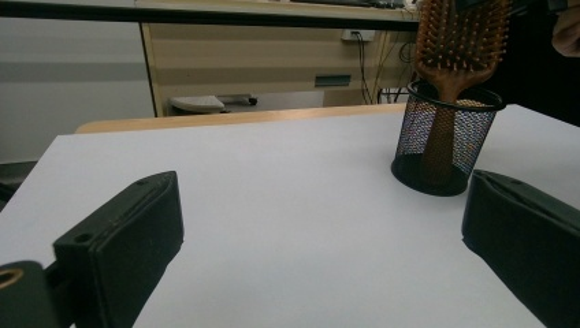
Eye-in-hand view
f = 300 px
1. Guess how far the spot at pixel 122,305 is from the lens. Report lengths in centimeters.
Looks like 6.2 cm.
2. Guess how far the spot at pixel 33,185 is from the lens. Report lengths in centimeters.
Looks like 27.3 cm.
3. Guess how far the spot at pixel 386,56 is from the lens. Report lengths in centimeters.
Looks like 162.0 cm.
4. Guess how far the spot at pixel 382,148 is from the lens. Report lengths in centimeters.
Looks like 39.3 cm.
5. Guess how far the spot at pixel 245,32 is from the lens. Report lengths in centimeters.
Looks like 132.8 cm.
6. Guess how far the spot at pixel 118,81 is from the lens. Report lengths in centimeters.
Looks like 122.5 cm.
